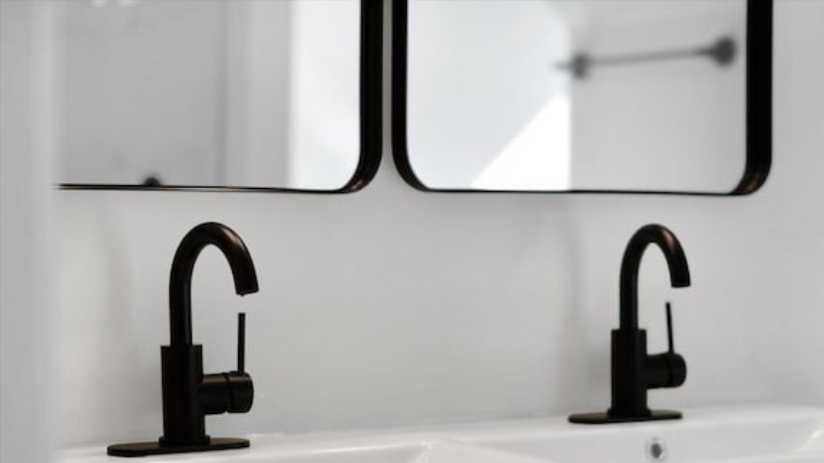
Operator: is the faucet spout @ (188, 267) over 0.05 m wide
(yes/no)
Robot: yes
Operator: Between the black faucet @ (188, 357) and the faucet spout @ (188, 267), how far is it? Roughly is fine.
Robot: approx 0.1 m
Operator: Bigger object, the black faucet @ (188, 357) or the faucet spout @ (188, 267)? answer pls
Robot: In real life, the black faucet.
